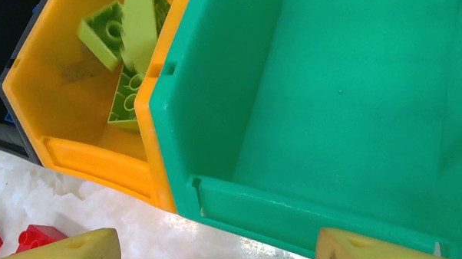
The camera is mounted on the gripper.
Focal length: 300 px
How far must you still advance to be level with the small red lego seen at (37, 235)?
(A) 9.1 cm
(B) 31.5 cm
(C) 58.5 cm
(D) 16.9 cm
(A)

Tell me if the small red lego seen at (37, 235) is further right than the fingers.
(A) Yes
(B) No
(B)

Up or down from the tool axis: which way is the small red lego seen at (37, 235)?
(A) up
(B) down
(B)

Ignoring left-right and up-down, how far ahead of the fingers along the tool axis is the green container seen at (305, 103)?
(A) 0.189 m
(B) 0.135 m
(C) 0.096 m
(C)

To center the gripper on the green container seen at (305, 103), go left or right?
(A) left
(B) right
(B)

